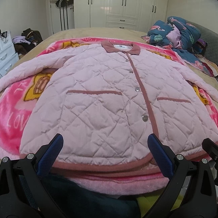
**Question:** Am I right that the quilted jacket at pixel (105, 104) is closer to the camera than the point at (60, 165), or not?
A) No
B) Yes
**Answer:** A

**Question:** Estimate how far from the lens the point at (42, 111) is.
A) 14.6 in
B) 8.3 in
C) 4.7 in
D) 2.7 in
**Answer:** B

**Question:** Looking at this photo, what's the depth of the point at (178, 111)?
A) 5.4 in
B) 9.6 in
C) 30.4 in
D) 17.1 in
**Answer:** B

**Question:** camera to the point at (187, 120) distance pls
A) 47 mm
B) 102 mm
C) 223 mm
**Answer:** C

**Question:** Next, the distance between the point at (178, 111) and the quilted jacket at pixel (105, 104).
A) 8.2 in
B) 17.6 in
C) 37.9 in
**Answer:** A

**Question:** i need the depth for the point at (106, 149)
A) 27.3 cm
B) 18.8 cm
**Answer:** B

